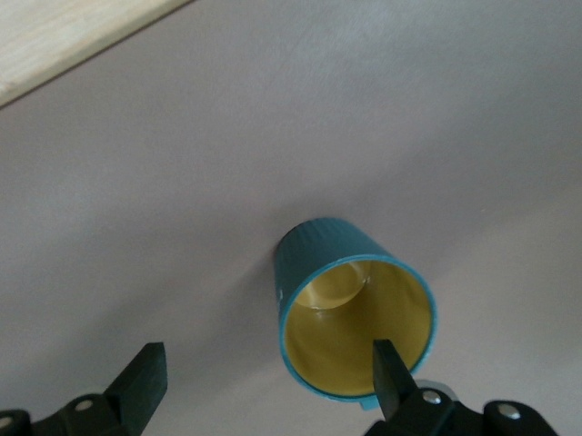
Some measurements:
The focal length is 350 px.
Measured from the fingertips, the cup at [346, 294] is 11.2 centimetres away.
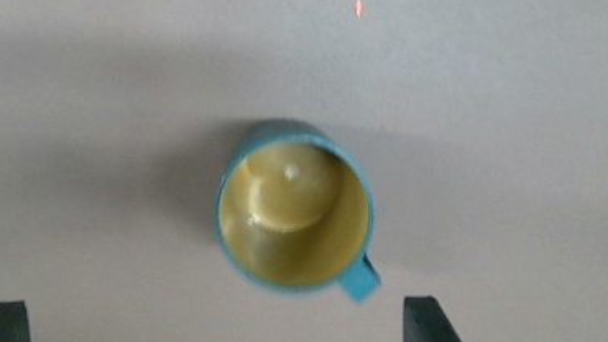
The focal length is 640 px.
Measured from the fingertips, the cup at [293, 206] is 25.3 centimetres away.
